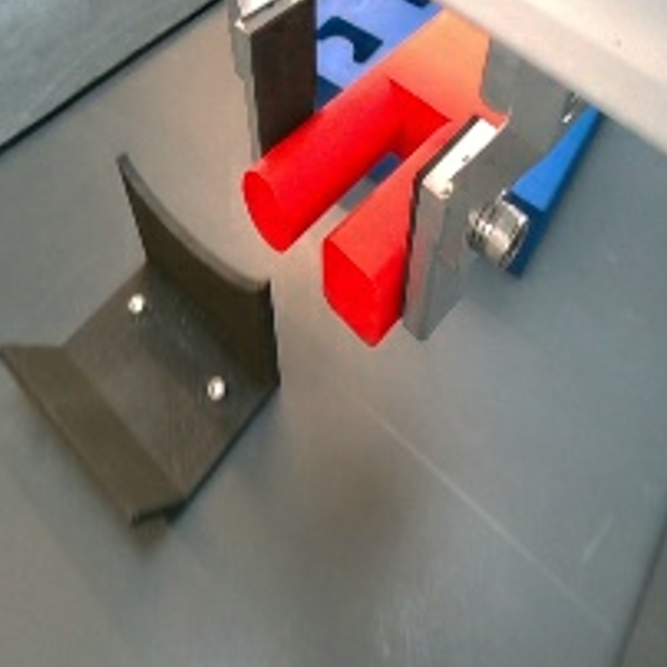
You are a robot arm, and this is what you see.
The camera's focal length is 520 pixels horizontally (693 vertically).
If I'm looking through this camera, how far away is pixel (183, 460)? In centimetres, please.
29.0

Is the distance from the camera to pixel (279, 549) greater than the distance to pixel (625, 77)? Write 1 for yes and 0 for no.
1

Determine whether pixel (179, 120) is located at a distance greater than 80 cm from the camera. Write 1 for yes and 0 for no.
0

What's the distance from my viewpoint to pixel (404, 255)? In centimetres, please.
13.0

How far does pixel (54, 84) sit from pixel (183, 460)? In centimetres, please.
29.7

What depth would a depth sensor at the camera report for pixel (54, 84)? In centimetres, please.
42.9

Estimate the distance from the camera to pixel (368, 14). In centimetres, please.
41.7

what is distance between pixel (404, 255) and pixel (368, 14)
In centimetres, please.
33.9

